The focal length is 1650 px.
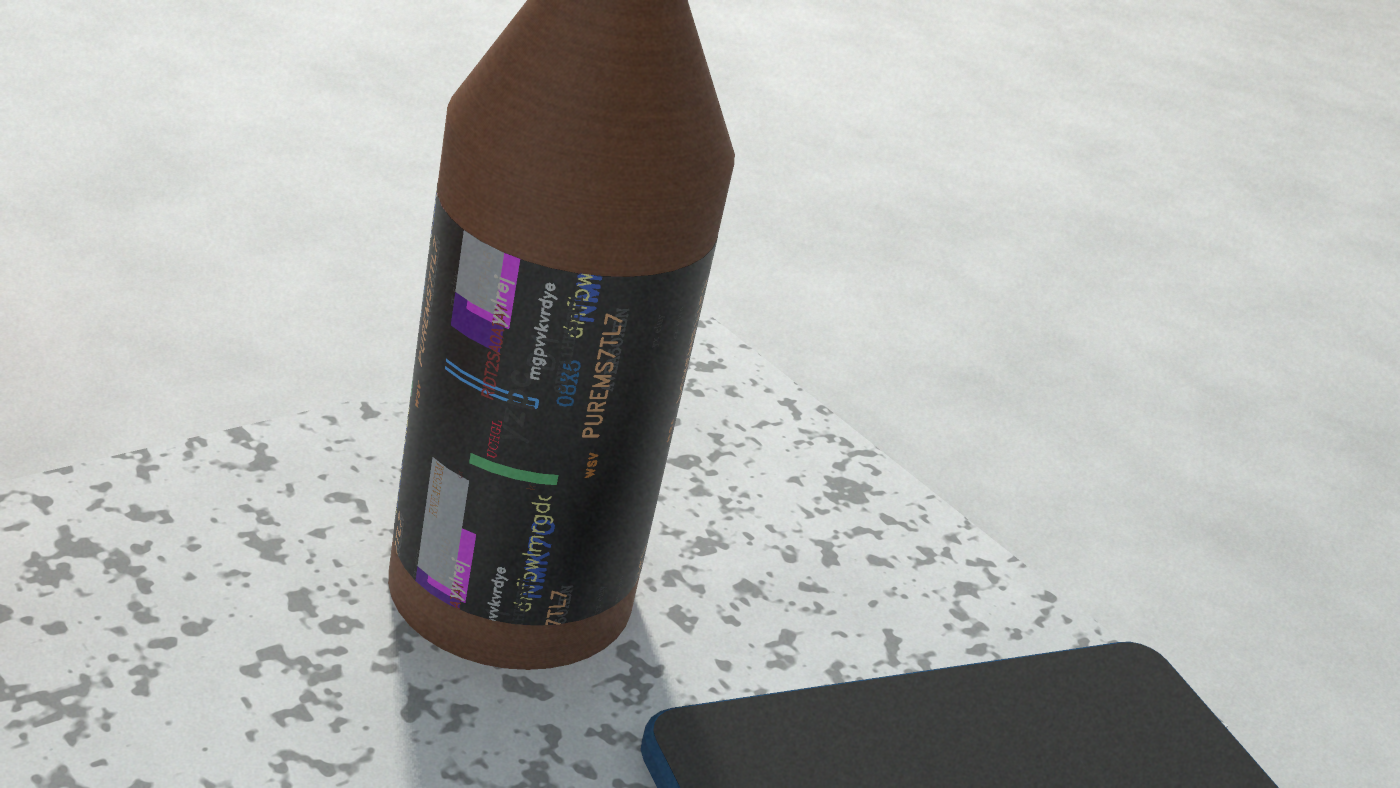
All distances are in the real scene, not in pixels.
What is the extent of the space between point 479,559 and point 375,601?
0.146ft

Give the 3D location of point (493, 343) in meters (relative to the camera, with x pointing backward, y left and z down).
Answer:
(-0.371, 0.047, -0.011)

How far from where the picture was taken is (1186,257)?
728 millimetres

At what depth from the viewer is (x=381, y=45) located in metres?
0.748

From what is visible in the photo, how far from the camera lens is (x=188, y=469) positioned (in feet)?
1.511

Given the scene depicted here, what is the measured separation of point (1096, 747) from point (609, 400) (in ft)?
0.524

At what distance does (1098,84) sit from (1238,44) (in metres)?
0.173

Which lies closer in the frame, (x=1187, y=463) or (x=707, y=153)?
(x=707, y=153)

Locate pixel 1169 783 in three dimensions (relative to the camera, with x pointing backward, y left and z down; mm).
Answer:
(-419, -120, 99)

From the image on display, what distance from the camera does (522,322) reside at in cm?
36.6

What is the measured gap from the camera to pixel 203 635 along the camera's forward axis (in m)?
0.407

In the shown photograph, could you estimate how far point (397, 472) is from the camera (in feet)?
1.570

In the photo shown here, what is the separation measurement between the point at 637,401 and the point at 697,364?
181 mm

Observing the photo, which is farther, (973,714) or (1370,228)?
(1370,228)

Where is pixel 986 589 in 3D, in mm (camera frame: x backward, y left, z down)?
(-488, -85, 58)

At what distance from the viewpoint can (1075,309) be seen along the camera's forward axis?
2.171 ft

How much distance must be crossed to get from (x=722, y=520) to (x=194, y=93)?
1.045 feet

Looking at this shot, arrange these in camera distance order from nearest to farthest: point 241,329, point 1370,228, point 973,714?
1. point 973,714
2. point 241,329
3. point 1370,228

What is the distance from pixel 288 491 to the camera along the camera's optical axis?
0.461 m

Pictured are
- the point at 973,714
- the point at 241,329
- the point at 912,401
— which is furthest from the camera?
the point at 912,401

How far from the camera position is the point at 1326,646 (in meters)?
0.500

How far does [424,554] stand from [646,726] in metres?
0.070
